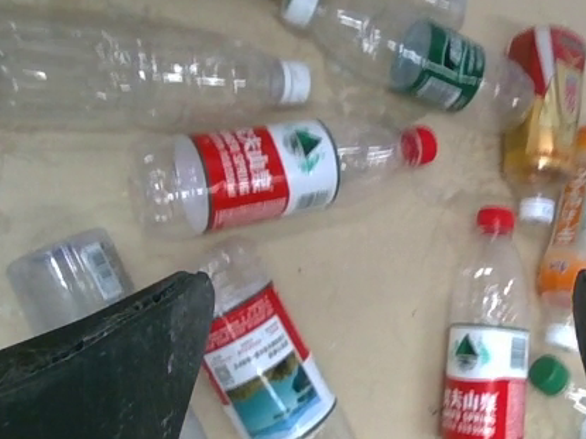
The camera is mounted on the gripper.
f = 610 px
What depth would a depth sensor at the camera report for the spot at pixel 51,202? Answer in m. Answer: 0.410
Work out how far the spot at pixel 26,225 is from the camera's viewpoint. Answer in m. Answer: 0.403
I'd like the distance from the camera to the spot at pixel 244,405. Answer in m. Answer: 0.382
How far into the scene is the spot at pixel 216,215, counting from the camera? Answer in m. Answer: 0.390
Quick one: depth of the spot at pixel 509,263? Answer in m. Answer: 0.476
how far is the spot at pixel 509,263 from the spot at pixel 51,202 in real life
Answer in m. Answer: 0.330
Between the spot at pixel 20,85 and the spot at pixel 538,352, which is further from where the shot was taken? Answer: spot at pixel 538,352
